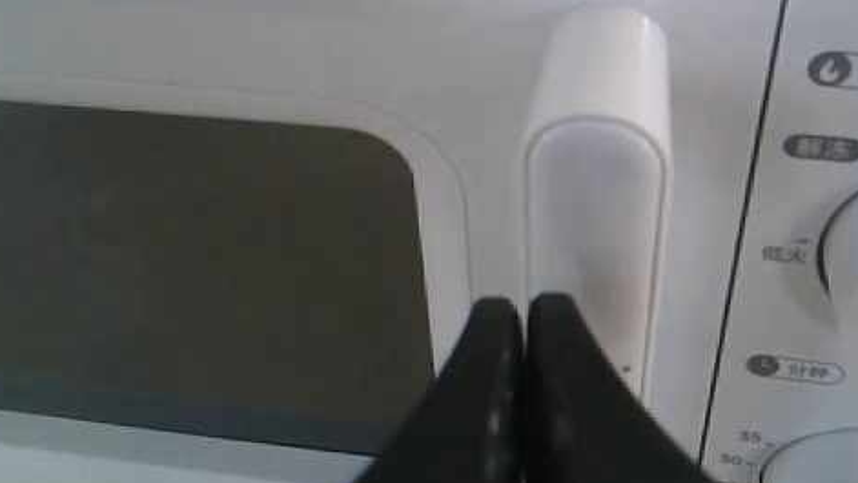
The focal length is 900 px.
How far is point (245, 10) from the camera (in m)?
0.155
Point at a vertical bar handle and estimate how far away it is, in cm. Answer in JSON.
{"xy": [598, 177], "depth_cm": 12.7}
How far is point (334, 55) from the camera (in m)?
0.158
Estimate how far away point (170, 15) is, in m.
0.159
